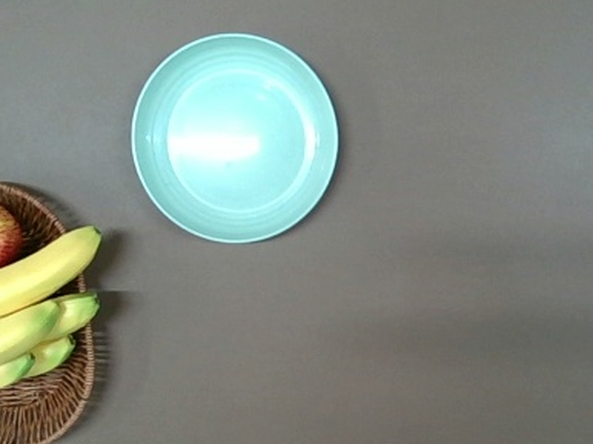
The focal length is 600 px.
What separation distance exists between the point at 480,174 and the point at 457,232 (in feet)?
0.20

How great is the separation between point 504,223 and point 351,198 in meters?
0.16

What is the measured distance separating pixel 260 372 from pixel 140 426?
142mm

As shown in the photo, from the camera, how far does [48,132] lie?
612 mm

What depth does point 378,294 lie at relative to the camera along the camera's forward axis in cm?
60.6

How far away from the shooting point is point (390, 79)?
0.59m

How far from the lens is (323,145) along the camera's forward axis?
0.59 m

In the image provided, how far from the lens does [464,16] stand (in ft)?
1.93

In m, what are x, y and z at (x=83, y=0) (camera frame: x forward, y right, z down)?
(0.602, -0.208, -0.216)

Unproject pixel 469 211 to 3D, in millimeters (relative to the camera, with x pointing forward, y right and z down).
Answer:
(598, 175, -10)

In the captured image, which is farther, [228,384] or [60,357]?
[228,384]

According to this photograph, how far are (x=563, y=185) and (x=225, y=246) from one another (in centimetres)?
34.7

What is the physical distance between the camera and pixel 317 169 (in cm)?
58.8

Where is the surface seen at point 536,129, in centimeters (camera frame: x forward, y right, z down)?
(59.2, 24.0, -9.1)

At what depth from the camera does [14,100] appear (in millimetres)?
611

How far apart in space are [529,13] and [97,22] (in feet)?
1.39

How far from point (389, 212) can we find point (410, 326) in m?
0.12

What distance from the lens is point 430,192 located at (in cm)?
59.9

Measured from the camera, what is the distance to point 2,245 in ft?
1.83
